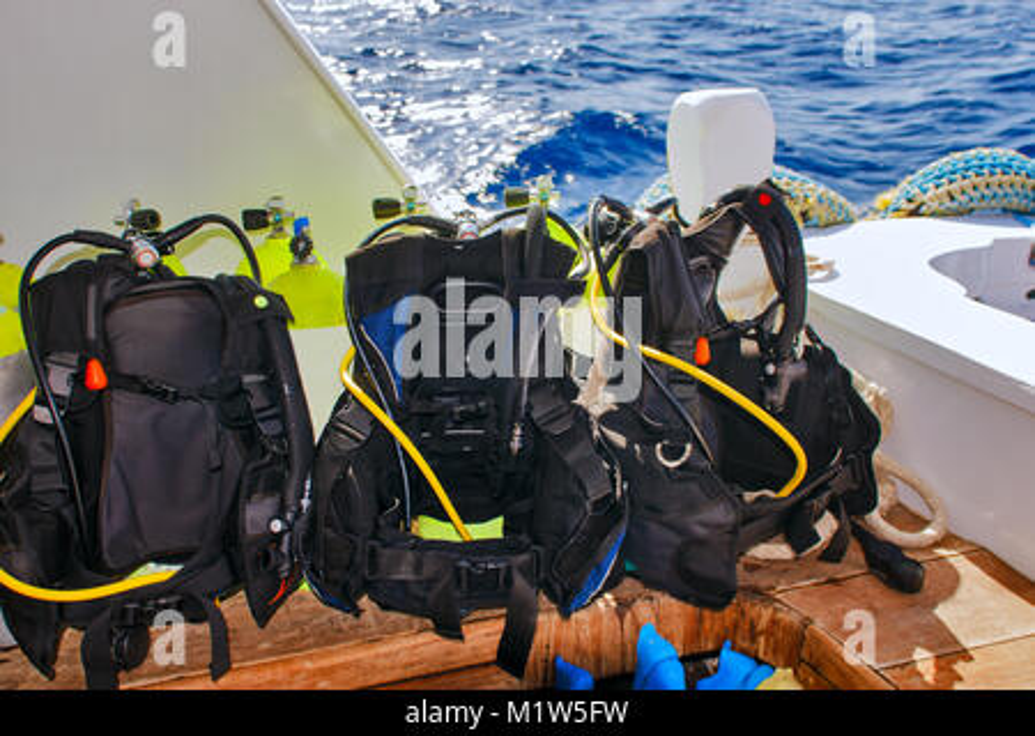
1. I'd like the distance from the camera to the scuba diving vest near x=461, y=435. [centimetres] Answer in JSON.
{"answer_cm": 122.7}
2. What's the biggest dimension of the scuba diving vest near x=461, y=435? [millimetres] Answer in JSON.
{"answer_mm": 634}
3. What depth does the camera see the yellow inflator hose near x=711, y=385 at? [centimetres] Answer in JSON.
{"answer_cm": 115.0}
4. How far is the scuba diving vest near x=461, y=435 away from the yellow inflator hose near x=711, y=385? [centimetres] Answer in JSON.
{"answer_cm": 37.5}
